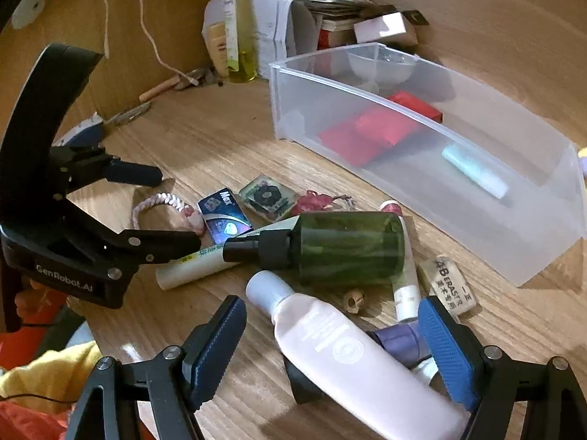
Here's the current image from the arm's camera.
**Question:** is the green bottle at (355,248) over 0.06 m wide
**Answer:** no

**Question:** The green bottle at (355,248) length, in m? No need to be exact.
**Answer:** Around 0.10 m, longest side.

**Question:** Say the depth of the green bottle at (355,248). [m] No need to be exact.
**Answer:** Approximately 0.12 m.

